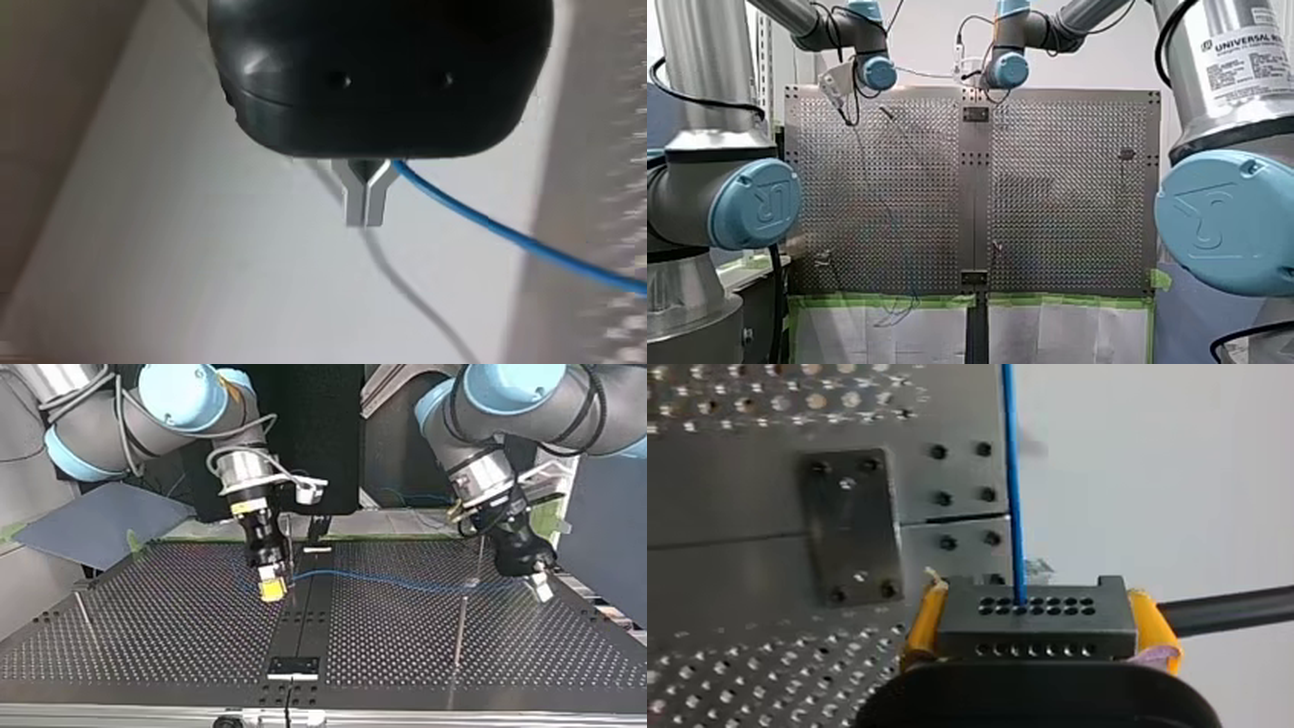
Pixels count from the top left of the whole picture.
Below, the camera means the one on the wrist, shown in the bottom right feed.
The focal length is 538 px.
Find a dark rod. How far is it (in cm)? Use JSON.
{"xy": [1293, 598], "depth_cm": 46.1}
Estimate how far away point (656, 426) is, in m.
0.313
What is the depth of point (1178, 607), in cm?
44.4
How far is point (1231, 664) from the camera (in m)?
0.455
